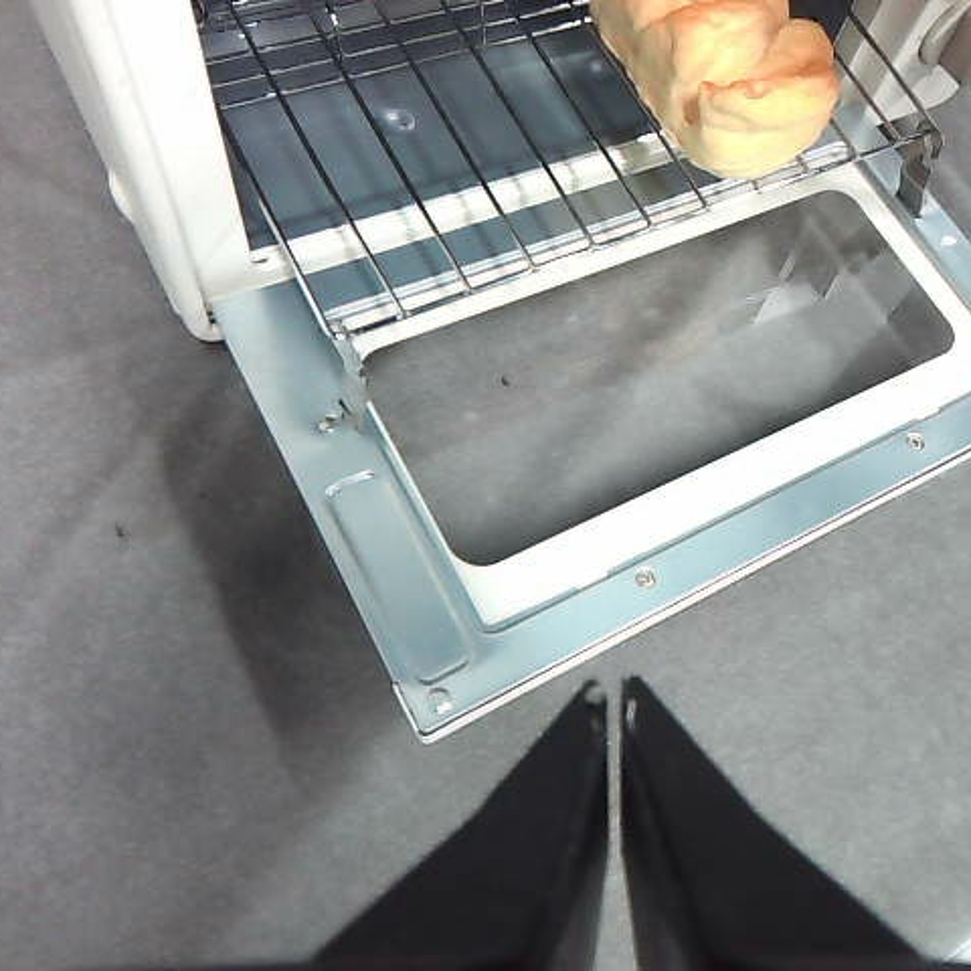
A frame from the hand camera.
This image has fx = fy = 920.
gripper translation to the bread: right: 3.8cm, up: 9.2cm, forward: 21.2cm
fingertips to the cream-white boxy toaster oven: 25.2cm
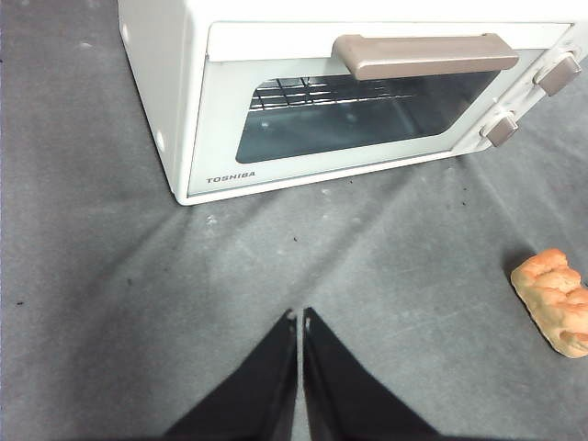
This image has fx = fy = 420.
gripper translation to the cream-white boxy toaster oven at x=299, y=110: left: 0.2cm, up: 2.9cm, forward: 31.2cm
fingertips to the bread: 36.1cm
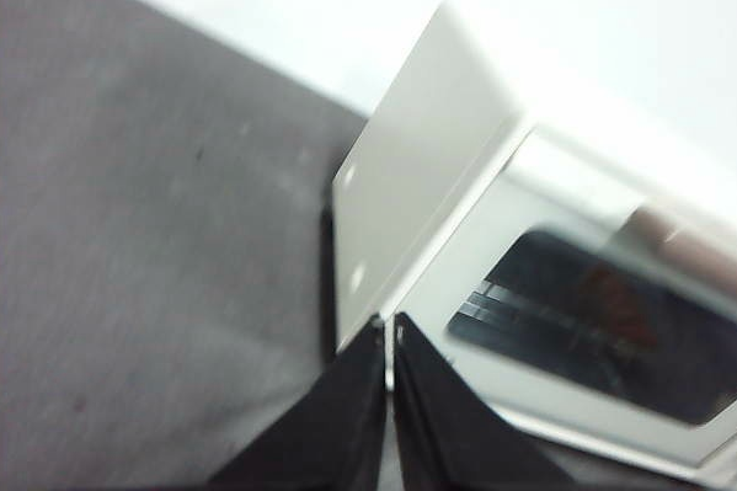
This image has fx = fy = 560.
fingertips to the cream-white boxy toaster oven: 19.2cm
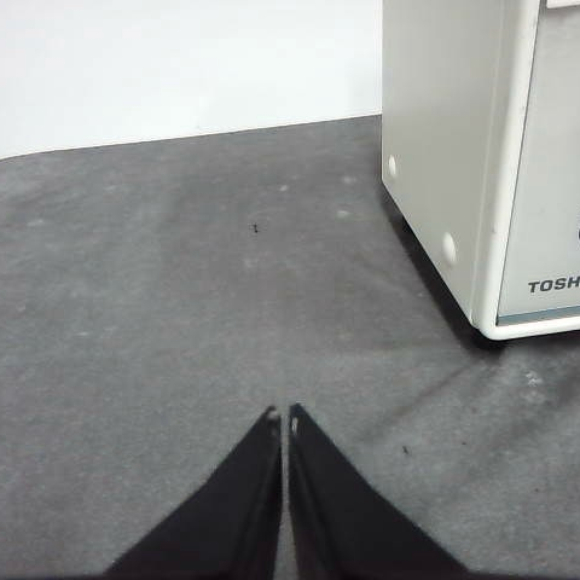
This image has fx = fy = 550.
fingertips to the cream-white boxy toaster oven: 15.6cm
